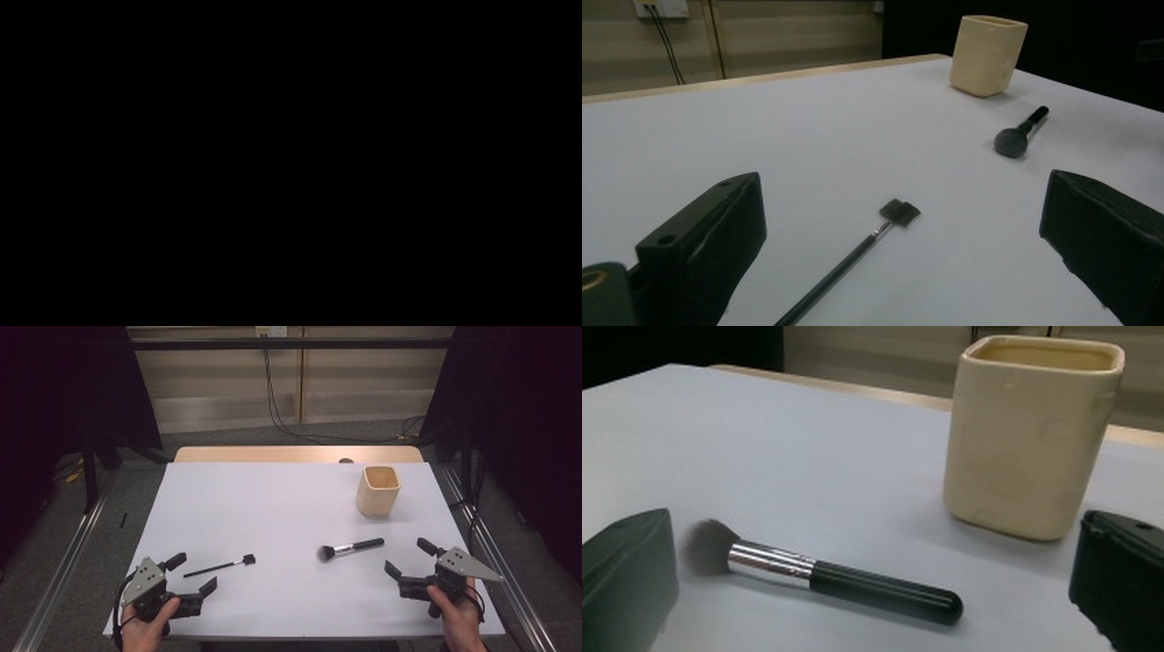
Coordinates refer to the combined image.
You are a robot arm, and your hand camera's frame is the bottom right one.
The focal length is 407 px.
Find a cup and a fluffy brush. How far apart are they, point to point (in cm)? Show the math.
Cup: at (1034, 434), depth ≈ 21.8 cm
Fluffy brush: at (831, 578), depth ≈ 21.6 cm
Gap across the image ≈ 13.4 cm
Depth gap = 21.8 - 21.6 = 0.2 cm
Straight-line distance = sqrt(gap across the image^2 + depth gap^2) = sqrt(13.4^2 + 0.2^2) = 13.4 cm
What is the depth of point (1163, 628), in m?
0.062
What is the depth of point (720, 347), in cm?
136.7
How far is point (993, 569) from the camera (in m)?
0.237
